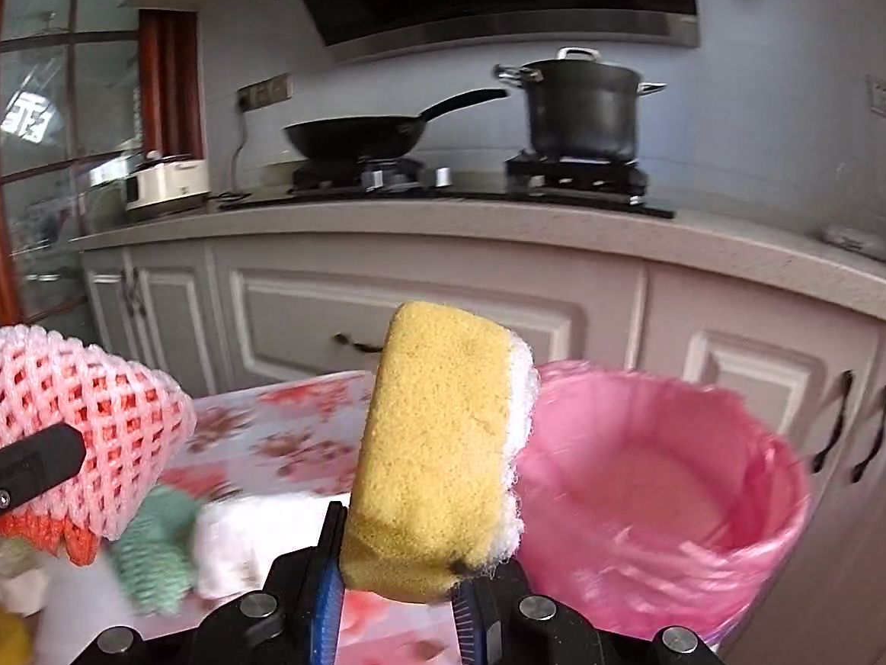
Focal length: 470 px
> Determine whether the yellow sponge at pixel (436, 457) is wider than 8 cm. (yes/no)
No.
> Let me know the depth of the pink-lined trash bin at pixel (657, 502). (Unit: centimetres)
Approx. 38.9 cm.
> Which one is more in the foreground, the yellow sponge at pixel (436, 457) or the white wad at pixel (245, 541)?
The yellow sponge.
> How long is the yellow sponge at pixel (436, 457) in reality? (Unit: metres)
Approx. 0.067 m.
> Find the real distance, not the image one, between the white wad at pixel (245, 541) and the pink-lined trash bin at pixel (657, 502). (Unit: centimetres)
Approx. 36.2 cm.
